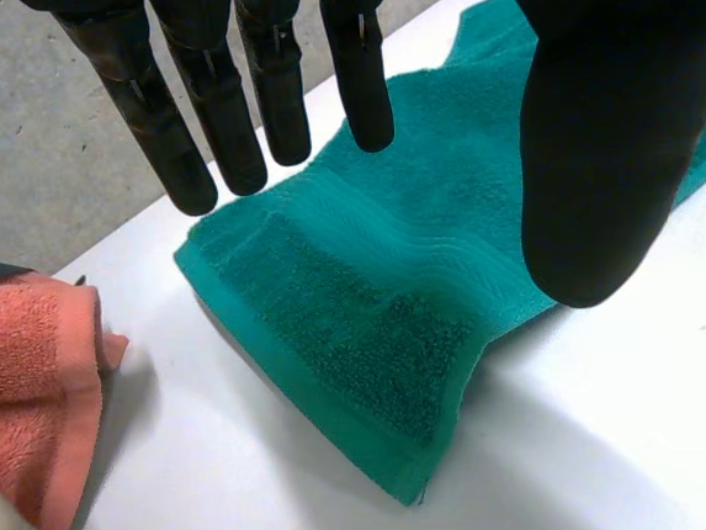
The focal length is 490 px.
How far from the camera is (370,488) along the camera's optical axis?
0.575 ft

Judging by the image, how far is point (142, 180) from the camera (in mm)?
617

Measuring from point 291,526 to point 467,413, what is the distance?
0.077 meters

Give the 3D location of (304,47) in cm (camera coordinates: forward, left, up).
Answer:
(66.9, 6.7, 30.4)

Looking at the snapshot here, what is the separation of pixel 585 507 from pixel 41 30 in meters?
0.647

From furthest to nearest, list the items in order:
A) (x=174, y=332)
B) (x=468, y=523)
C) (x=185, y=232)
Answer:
(x=185, y=232) → (x=174, y=332) → (x=468, y=523)

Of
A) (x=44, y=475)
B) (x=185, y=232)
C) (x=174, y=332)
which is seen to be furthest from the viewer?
(x=185, y=232)

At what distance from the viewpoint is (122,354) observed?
332 millimetres

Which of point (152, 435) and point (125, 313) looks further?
point (125, 313)

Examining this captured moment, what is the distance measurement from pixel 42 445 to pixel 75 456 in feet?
0.052

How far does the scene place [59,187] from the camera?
1.886 ft

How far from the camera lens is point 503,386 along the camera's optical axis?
0.182 metres

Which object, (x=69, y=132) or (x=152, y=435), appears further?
(x=69, y=132)

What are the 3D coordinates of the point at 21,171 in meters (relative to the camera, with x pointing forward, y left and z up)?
(0.552, 0.382, 0.107)

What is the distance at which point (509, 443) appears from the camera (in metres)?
0.165

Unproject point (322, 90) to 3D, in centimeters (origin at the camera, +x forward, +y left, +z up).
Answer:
(65.1, 4.2, 23.6)

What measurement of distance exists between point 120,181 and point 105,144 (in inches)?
1.87

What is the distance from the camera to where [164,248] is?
0.464 m

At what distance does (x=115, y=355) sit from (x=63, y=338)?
0.121m

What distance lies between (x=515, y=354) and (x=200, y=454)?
0.150 m

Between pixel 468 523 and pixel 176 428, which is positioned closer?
pixel 468 523

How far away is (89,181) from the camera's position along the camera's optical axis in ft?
1.932

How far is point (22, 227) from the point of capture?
569 millimetres
